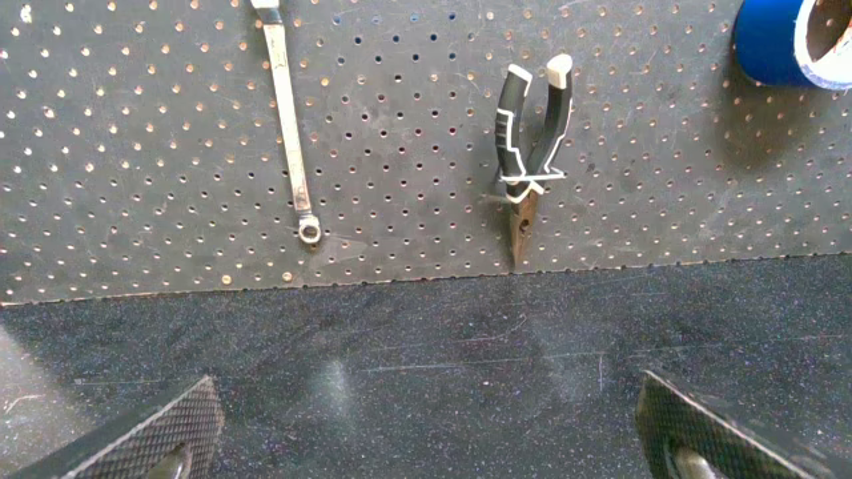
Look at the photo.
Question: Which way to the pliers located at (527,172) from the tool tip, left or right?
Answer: right

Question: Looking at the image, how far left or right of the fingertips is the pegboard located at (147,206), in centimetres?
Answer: 22.9 cm to the left

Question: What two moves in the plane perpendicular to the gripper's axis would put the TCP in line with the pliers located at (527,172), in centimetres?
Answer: 6.5 cm to the right; 2.2 cm down

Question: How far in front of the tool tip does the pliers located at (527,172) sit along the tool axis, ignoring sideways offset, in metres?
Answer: 0.239 m

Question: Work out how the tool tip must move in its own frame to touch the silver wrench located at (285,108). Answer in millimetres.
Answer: 109 mm to the left; 22 mm up; 239 mm forward

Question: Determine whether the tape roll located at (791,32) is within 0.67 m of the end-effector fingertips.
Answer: yes

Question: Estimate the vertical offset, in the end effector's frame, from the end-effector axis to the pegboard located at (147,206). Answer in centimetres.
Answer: 5.3 cm down

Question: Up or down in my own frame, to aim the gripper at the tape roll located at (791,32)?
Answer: up

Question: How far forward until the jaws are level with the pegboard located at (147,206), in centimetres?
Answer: 23.1 cm

